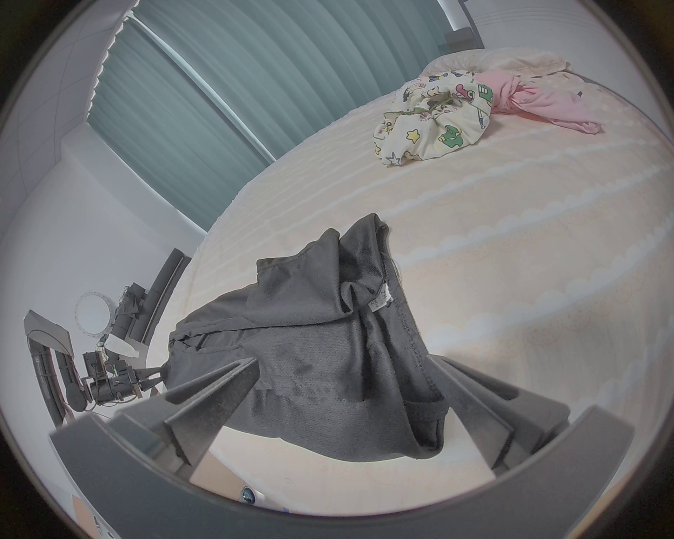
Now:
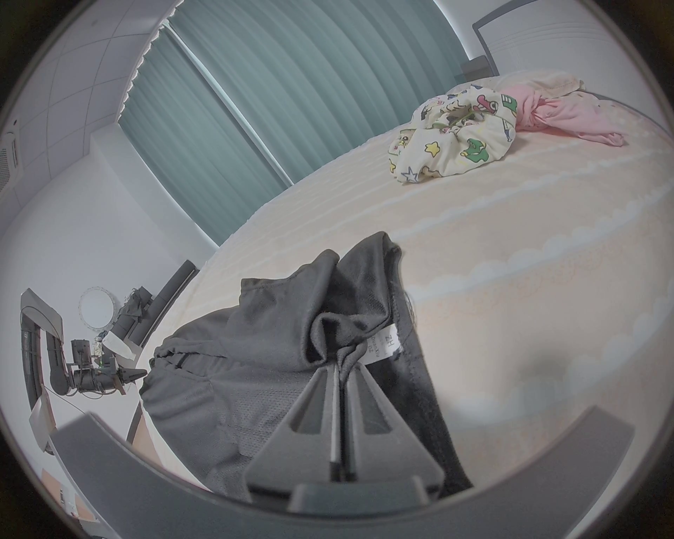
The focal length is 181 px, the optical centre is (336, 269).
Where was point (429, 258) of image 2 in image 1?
[409, 234]
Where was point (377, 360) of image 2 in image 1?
[378, 309]
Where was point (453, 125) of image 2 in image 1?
[433, 109]
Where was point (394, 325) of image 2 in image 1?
[386, 284]
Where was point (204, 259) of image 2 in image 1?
[194, 246]
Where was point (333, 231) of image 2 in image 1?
[328, 211]
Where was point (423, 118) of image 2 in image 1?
[406, 100]
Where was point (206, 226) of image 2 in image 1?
[189, 212]
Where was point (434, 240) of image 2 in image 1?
[413, 219]
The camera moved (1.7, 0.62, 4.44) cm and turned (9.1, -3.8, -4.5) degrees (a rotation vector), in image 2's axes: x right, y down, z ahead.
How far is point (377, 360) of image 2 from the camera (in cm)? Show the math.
Same point in image 1: (378, 309)
Lens distortion: too large to triangulate
Depth ≈ 10.1 cm
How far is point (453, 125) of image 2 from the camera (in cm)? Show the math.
Same point in image 1: (433, 109)
Lens distortion: too large to triangulate
Depth ≈ 20.6 cm
